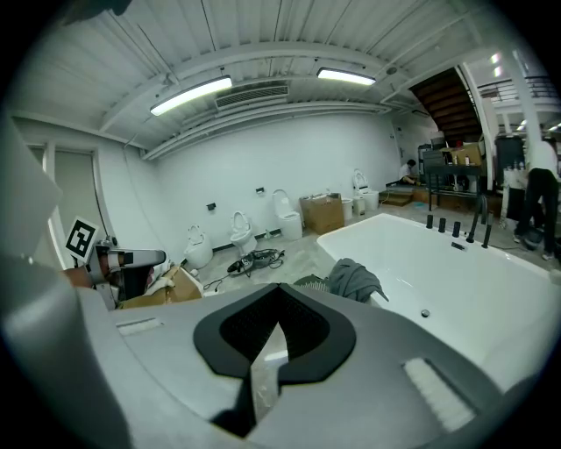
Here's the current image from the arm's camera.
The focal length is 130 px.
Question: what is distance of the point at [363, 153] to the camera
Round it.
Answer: It's about 10 feet away.

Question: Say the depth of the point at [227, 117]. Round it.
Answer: I'd estimate 6 feet.

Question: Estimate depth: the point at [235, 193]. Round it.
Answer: About 9 feet.

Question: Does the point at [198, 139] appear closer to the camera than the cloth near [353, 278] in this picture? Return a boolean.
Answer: false

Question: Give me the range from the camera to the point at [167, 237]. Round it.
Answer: About 8 feet.

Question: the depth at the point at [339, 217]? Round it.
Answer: Somewhere near 8 feet.

